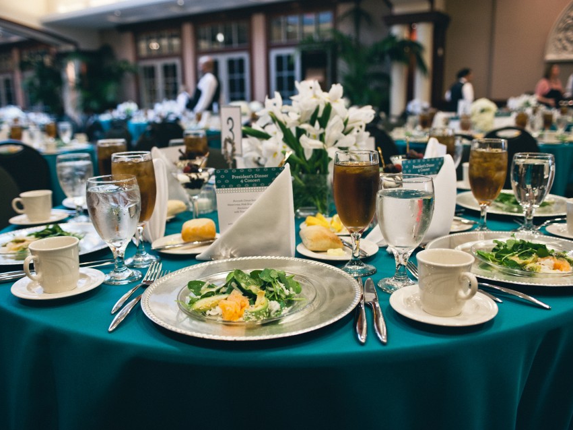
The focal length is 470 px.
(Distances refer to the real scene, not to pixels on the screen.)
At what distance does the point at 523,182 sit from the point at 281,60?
1225 cm

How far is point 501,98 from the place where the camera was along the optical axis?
34.6 ft

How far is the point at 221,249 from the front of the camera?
3.71 feet

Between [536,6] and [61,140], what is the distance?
380 inches

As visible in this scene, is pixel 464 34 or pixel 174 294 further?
pixel 464 34

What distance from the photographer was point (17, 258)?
1.19m

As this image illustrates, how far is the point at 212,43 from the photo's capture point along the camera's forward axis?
13.7 m

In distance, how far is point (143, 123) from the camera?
8658mm

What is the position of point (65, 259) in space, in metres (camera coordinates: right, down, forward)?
(-0.44, 0.09, 0.95)

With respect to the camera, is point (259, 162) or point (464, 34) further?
point (464, 34)

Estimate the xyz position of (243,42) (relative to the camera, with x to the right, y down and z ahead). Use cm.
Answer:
(-121, -483, 1323)

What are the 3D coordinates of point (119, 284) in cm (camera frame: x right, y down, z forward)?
(-36, 15, 102)

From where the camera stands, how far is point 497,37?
33.6 ft

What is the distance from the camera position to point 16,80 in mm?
19195

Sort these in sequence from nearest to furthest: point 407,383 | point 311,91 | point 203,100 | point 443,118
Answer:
point 407,383 → point 311,91 → point 443,118 → point 203,100

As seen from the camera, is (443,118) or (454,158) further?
(443,118)

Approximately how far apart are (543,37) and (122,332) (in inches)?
448

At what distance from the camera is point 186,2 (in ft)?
39.9

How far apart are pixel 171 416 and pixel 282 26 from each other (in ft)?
42.3

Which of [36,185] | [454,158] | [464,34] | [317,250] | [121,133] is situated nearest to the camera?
[317,250]

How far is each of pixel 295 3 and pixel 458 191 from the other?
11.4 metres

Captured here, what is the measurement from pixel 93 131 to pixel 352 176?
820 centimetres

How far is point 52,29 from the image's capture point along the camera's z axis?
1420 cm
